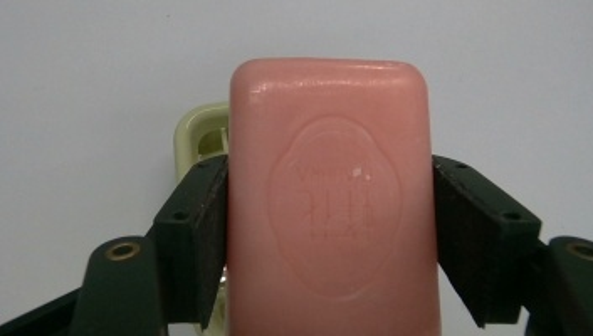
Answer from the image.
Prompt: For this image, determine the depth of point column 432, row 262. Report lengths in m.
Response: 0.085 m

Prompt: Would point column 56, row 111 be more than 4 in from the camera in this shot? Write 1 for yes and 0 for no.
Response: 1

